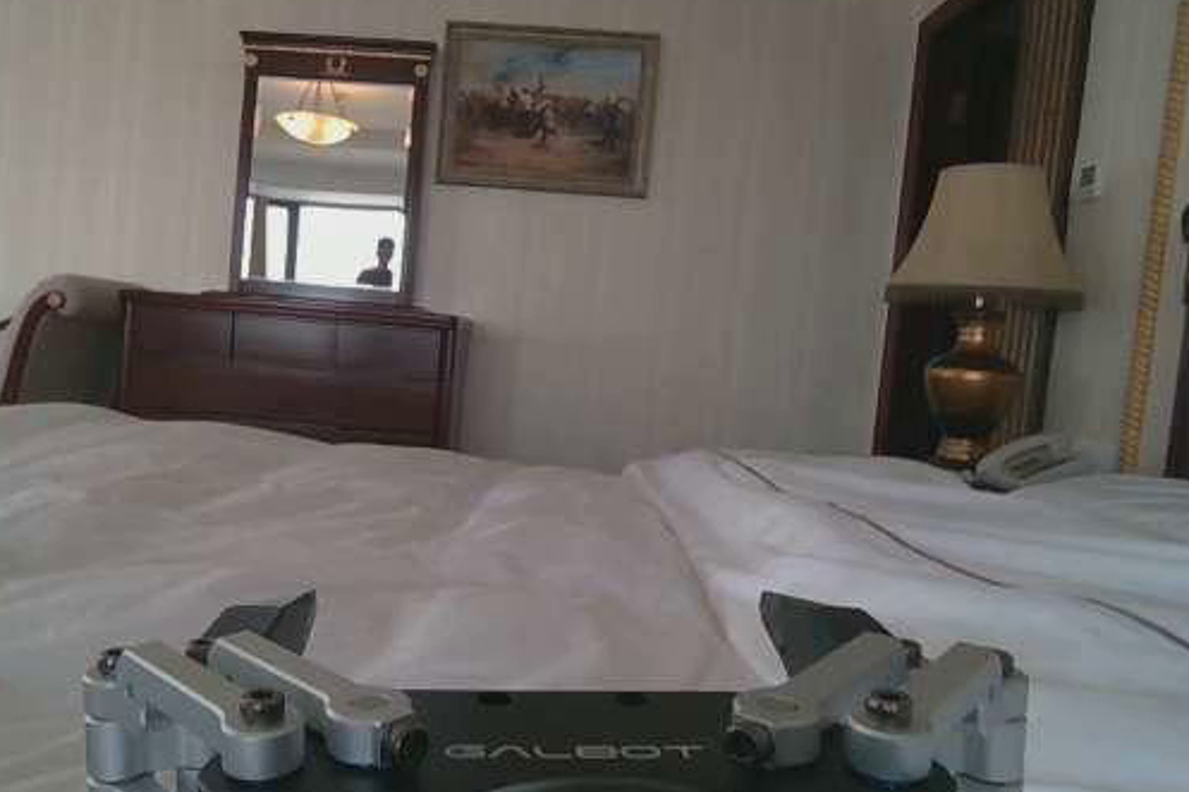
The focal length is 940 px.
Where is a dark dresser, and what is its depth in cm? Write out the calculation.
Pixel: (324, 369)
Edges: (123, 356), (460, 380)
Size in the image = sqrt((460 - 123)^2 + (380 - 356)^2) = 338 px
Real size: about 114.6 cm
Distance = focal length * real size / size in the image = 940 * 114.6 / 338 = 318.7 cm
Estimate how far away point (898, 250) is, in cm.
336.4
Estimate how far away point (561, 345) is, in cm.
355.0
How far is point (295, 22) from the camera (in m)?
3.531
